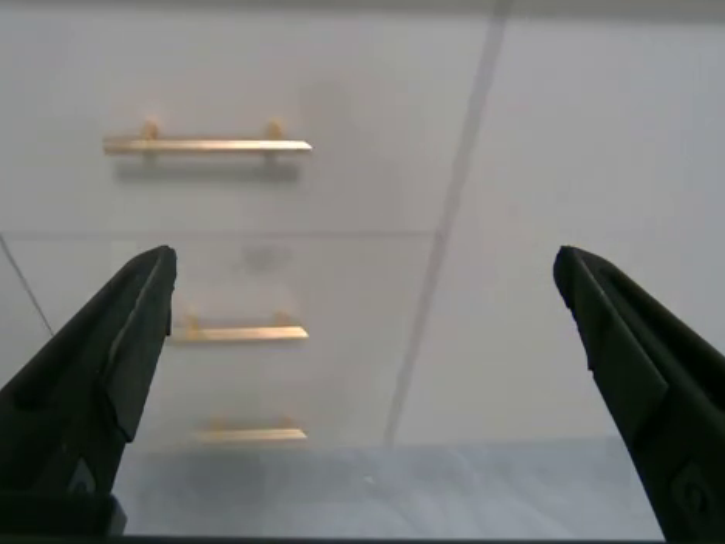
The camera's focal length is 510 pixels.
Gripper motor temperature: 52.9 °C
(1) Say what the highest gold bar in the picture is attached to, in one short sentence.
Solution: The highest gold bar is attached to the front of a white drawer.
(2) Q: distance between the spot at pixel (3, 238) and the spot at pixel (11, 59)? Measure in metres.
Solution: 0.185
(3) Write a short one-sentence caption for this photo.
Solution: A robot gripper faces white cabinetry with gold handles.
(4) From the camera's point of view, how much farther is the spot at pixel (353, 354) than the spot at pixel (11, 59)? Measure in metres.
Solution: 0.318
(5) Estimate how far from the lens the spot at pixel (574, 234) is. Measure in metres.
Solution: 0.552
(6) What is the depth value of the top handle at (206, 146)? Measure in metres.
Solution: 0.396
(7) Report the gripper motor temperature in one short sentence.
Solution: The gripper motor temperature is 52.9 °C.
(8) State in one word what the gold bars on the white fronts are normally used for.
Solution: Pulling
